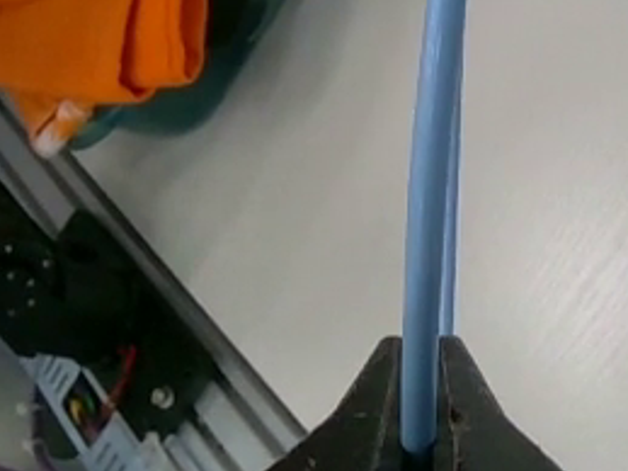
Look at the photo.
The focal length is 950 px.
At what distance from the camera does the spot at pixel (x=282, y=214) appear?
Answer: 59.3 cm
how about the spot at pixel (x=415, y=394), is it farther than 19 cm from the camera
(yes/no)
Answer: no
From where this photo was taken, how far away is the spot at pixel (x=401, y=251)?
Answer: 52.4 cm
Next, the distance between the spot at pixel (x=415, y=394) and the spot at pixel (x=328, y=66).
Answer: 49.9 cm
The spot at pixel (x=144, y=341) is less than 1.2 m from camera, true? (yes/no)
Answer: yes
